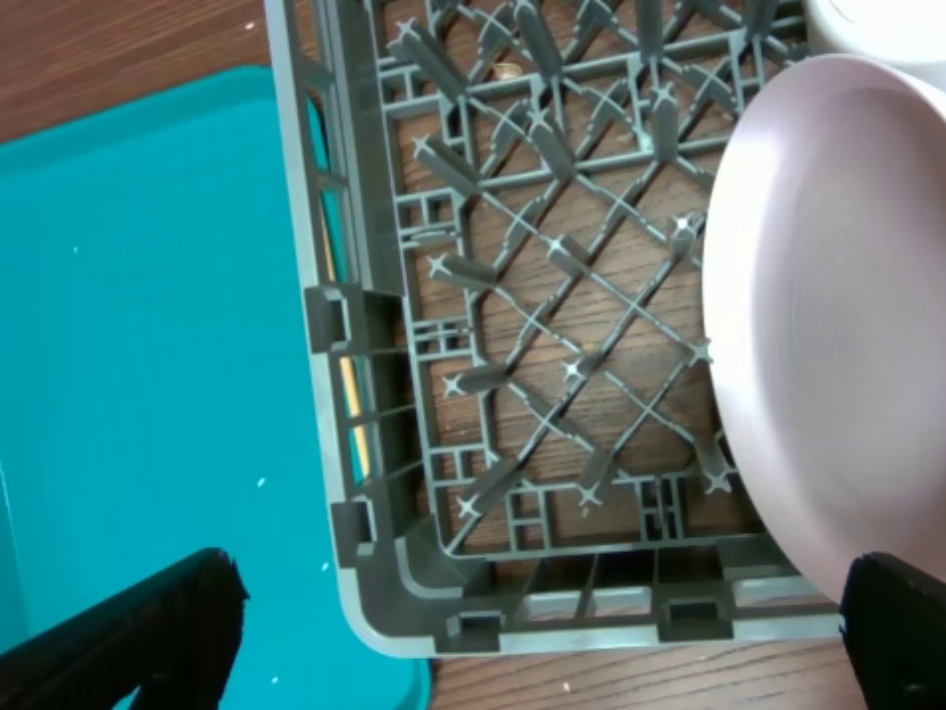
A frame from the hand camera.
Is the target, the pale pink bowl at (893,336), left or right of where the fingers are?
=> Easy: right.
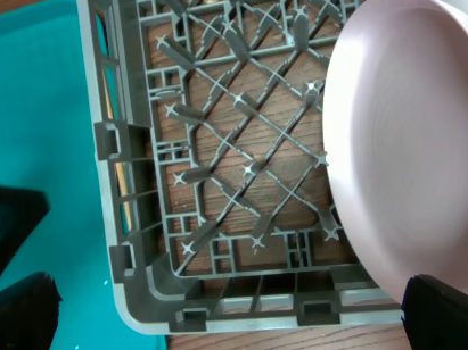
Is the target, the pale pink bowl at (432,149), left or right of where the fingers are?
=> Easy: right.
